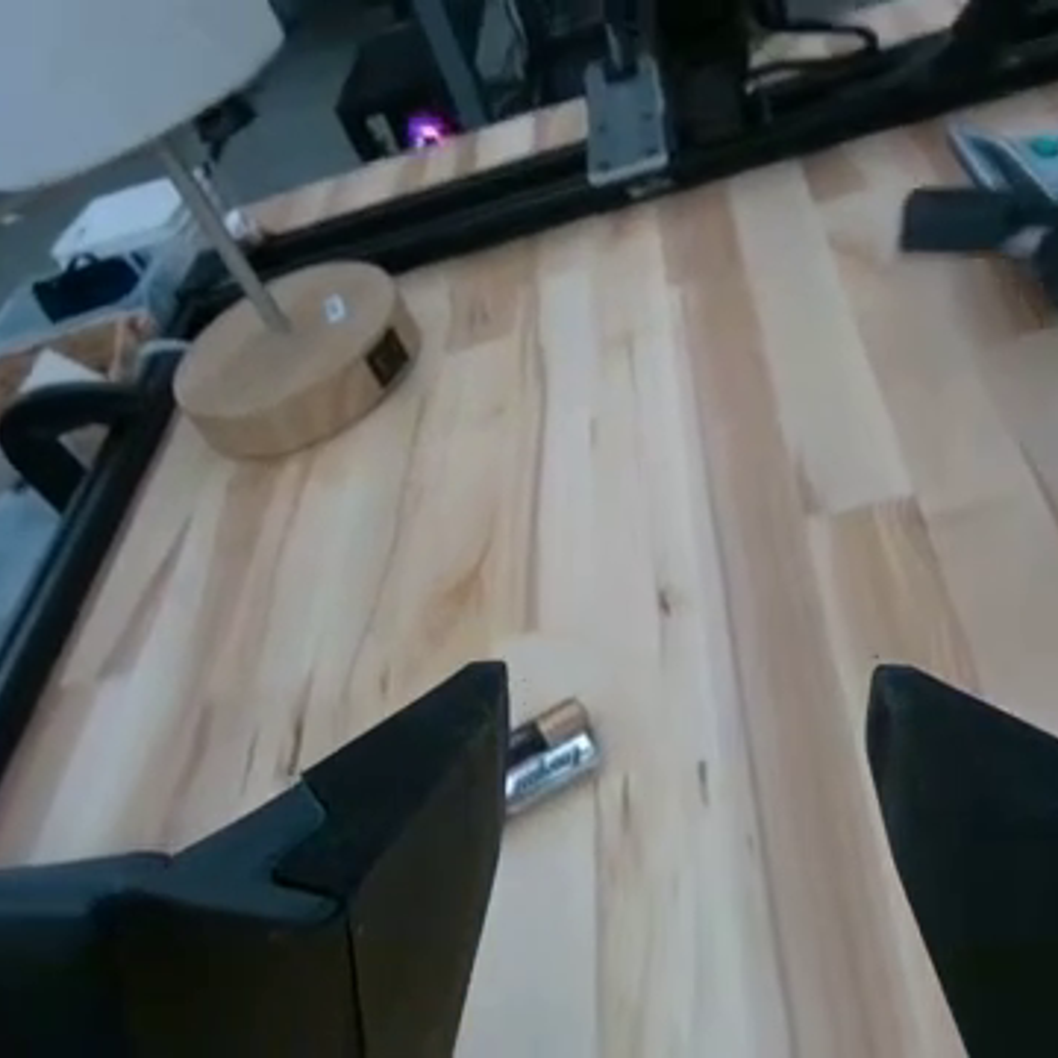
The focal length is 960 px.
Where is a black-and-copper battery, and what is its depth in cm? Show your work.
Location: (553, 739)
Edge pixels: (526, 724), (562, 789)
Size in pixels = √((562 - 526)² + (789 - 724)²) = 74 px
Physical size ≈ 2.5 cm
Depth = focal length × physical size / size in pixels = 960 × 2.5 / 74 = 32.4 cm
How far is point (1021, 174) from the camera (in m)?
0.435
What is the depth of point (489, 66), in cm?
236.1
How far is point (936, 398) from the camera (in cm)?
40.2
